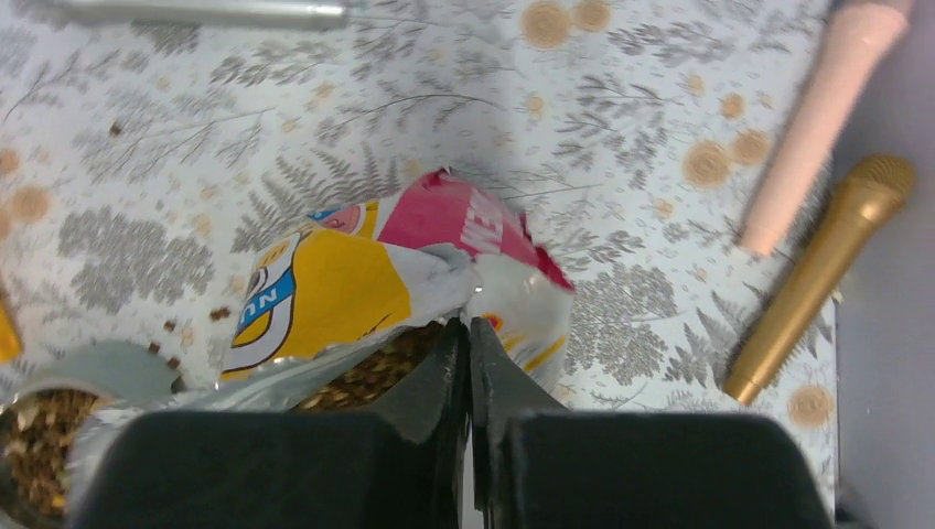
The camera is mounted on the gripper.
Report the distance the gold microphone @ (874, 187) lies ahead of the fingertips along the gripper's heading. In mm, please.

Approximately 211 millimetres.

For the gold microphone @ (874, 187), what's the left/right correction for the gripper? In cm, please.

32 centimetres right.

